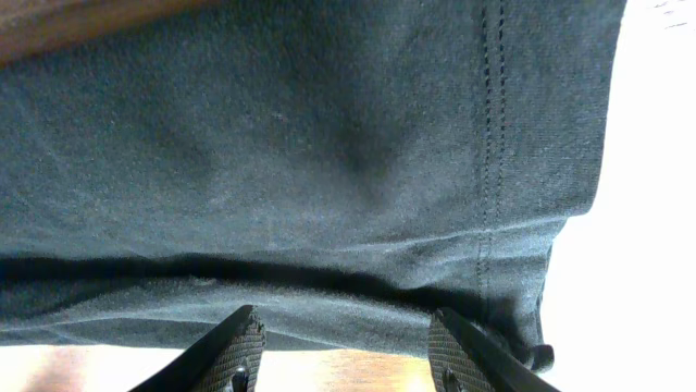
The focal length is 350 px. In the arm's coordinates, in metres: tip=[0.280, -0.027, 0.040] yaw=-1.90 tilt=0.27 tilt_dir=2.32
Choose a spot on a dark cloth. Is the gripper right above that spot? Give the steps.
Dark cloth: pixel (315, 159)
Going straight down, the gripper lands at: (358, 232)
Gap right in the picture ≈ -0.014 m
Gap up in the picture ≈ 0.029 m
Picture right, in the arm's axes = (cos(yaw), sin(yaw)) = (cos(-1.90), sin(-1.90)) = (-0.323, -0.946)
Picture up, in the arm's axes = (-sin(yaw), cos(yaw)) = (0.946, -0.323)
Move = gap right × picture right + gap up × picture up = -0.014 × (-0.323, -0.946) + 0.029 × (0.946, -0.323) = (0.032, 0.004) m
Target = tip + move = (0.280, -0.027) + (0.032, 0.004) = (0.312, -0.023) m
Length of the move = √(0.032² + 0.004²) = 0.032 m
Lined up (within 0.02 m)? 0.032 ≥ 0.02, so no
